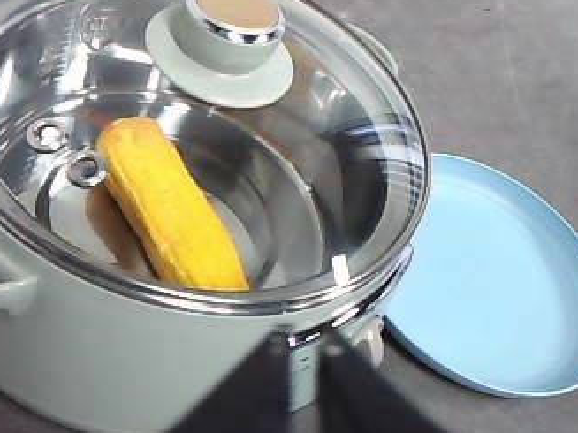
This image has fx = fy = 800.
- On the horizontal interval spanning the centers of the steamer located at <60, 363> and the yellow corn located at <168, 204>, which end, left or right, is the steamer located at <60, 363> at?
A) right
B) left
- B
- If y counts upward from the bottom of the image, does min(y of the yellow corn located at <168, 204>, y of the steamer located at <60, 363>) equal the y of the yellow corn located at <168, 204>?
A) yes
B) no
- B
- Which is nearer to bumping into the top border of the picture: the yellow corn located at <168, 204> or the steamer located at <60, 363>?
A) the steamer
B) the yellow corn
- B
